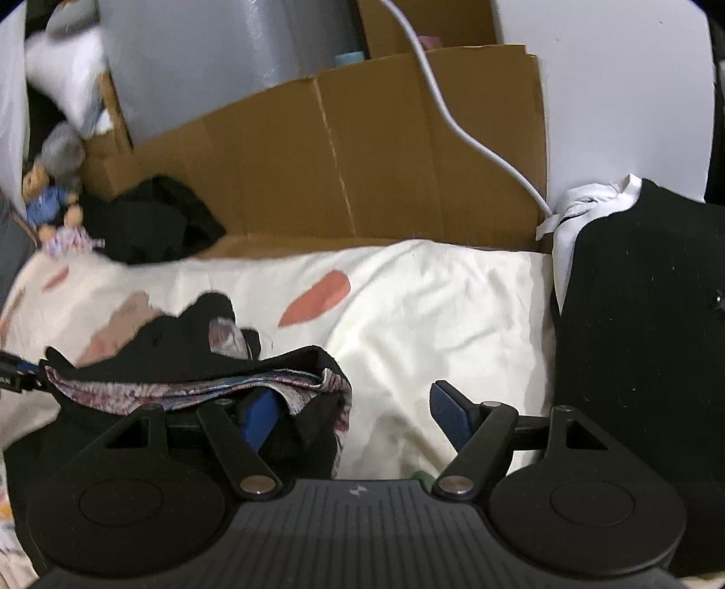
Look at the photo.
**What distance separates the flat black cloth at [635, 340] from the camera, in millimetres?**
140mm

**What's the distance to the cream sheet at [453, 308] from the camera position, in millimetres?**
259mm

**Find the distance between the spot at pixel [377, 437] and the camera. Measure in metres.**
0.192m

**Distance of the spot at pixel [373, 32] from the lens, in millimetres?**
477mm

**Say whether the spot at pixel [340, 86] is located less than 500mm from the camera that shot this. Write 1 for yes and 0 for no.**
1

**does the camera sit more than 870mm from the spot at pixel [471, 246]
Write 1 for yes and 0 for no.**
0

